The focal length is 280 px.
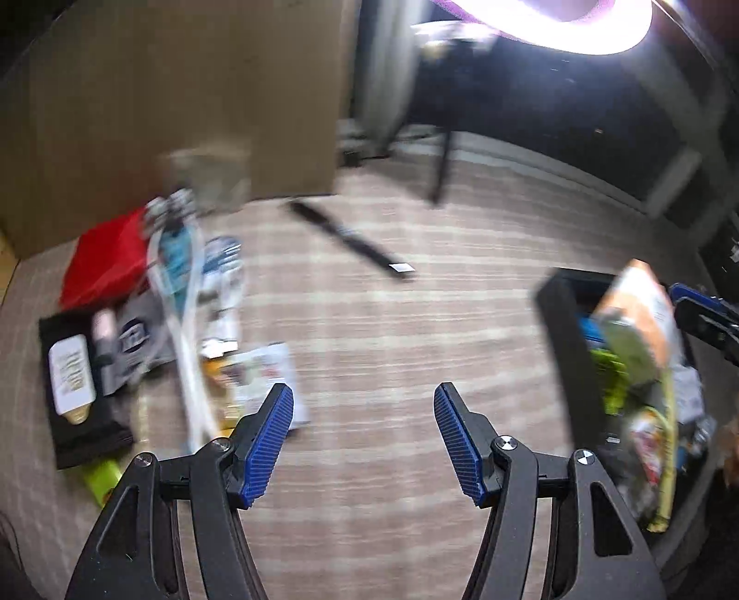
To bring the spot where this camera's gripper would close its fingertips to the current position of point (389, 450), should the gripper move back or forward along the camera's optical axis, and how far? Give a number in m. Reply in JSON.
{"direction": "forward", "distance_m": 0.045}

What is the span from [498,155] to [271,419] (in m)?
0.494

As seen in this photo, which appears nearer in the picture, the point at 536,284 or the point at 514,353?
the point at 514,353

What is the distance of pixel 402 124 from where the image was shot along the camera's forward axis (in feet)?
0.955

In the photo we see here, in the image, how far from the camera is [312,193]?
279 mm

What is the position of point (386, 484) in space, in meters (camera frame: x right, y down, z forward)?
(0.013, 0.115, 0.163)

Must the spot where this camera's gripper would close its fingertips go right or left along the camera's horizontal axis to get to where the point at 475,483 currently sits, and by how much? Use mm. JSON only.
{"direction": "right", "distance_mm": 31}

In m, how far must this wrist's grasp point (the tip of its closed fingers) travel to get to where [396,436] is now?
0.074

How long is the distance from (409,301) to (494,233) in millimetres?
150

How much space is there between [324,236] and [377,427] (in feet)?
0.565

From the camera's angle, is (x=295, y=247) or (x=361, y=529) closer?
(x=361, y=529)

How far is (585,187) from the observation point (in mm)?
432

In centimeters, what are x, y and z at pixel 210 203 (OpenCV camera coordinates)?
(-16.2, -11.2, 24.6)

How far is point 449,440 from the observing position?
0.095 m

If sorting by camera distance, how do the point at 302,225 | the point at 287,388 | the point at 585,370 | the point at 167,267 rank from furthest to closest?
the point at 302,225, the point at 167,267, the point at 585,370, the point at 287,388

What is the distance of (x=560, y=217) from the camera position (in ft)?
1.133

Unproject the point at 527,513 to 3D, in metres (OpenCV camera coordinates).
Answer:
(0.037, 0.047, 0.046)

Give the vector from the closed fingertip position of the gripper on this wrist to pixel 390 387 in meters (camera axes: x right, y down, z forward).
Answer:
(0.017, 0.019, 0.067)

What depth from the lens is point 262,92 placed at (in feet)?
0.602

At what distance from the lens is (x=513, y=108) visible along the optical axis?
334 millimetres

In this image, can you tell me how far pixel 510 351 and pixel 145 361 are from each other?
0.293 meters

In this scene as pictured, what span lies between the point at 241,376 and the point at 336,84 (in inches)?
10.09

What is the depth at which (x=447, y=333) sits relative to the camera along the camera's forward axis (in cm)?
22.4

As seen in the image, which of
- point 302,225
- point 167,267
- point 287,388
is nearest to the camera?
point 287,388

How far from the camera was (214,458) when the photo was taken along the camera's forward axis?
0.066 metres

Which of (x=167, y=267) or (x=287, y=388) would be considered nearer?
(x=287, y=388)

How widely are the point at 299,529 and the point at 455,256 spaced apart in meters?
0.266
